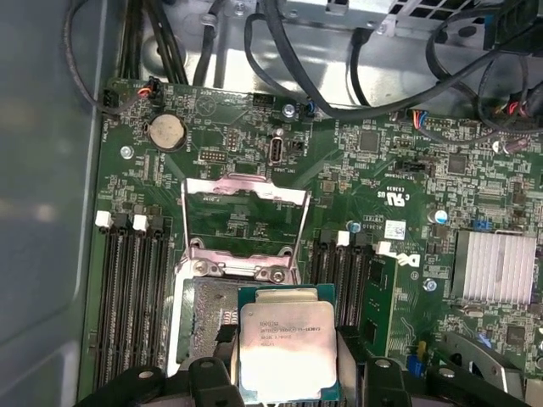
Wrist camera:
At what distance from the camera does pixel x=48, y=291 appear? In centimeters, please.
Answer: approximately 17 centimeters
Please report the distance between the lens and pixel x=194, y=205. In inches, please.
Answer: approximately 8 inches
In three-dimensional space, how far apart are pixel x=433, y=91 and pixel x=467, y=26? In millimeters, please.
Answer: approximately 63 millimeters
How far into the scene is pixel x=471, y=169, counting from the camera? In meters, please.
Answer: approximately 0.21 meters
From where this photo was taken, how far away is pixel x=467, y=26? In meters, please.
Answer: approximately 0.22 meters
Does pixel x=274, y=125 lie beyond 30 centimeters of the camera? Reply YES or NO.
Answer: NO
